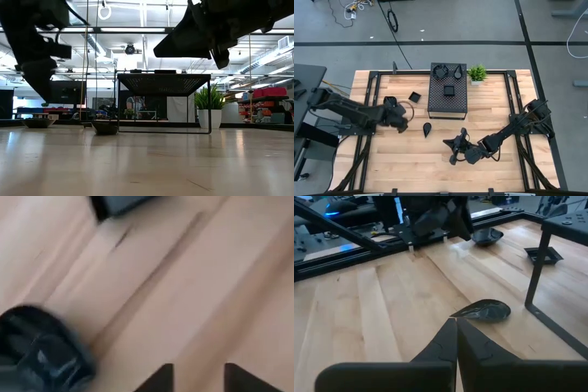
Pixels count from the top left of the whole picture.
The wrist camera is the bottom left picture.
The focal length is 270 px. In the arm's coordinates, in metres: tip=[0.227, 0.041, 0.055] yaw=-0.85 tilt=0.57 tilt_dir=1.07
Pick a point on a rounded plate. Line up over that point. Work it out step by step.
Rounded plate: at (30, 366)
Where the gripper would land: (215, 378)
Error right in the image: about -0.131 m
Error up in the image: about 0.010 m
Image right, in the arm's axes = (cos(yaw), sin(yaw)) = (cos(-0.85), sin(-0.85)) = (0.660, -0.751)
Image up, in the arm's axes = (-sin(yaw), cos(yaw)) = (0.751, 0.660)
Move = error right * image right + error up * image up = -0.131 * (0.660, -0.751) + 0.010 * (0.751, 0.660) = (-0.079, 0.105) m
Target = tip + move = (0.227, 0.041) + (-0.079, 0.105) = (0.148, 0.146) m
Length of the move = sqrt((-0.079)^2 + 0.105^2) = 0.131 m
Lined up before moving (within 0.02 m)? 0.131 >= 0.02, so no
